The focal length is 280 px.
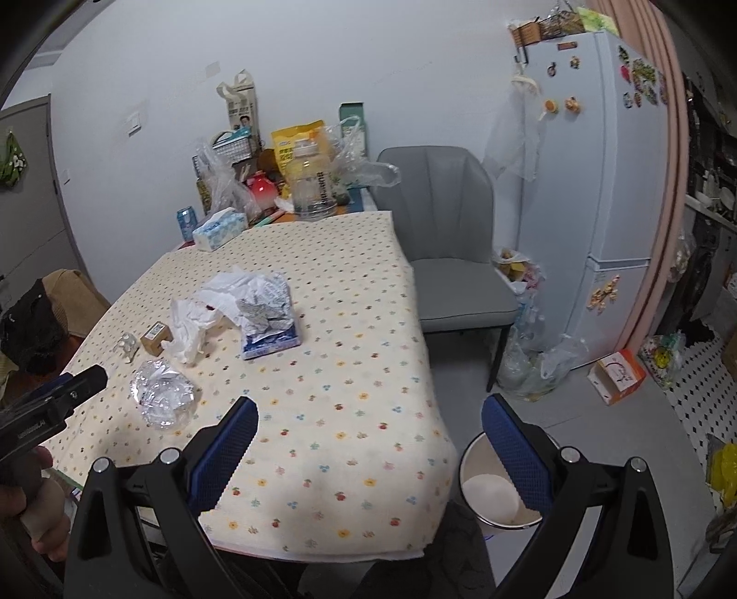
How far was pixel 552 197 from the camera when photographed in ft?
2.96

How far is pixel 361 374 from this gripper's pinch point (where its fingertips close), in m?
0.16

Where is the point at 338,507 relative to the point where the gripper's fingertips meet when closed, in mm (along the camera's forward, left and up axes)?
(49, 23, -108)

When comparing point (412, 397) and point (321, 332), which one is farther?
point (321, 332)

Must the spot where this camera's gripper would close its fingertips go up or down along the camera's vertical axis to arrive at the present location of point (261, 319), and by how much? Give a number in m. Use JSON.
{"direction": "up", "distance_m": 0.033}

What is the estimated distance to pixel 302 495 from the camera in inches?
7.38

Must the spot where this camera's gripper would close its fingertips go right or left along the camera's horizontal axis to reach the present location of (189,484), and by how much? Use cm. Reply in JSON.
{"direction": "left", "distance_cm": 5.2}

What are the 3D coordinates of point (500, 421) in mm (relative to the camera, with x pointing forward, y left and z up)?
(92, -49, -39)

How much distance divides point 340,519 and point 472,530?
244 mm

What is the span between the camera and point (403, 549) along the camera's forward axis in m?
0.15

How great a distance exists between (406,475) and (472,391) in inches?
39.79

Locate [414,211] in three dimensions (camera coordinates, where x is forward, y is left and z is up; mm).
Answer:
(1046, -180, 410)

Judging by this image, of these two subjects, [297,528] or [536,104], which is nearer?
[297,528]

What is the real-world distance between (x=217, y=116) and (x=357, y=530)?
138.2cm

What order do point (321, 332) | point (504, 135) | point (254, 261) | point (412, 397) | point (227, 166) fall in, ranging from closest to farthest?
point (412, 397) → point (321, 332) → point (254, 261) → point (227, 166) → point (504, 135)

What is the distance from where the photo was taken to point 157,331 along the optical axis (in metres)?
0.34

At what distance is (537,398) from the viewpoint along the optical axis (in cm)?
100.6

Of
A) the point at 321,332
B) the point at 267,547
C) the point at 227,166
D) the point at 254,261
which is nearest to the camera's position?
the point at 267,547

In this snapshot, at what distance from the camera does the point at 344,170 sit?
699 millimetres

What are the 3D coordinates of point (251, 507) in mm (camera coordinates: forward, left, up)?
(176, 94, -155)

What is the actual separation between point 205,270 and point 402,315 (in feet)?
1.54

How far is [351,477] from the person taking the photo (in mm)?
199

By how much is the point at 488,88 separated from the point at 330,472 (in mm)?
1385

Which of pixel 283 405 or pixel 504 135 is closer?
pixel 283 405

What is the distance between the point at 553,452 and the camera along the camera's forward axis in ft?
0.22

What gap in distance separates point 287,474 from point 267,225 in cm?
66.4

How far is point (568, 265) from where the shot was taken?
910mm
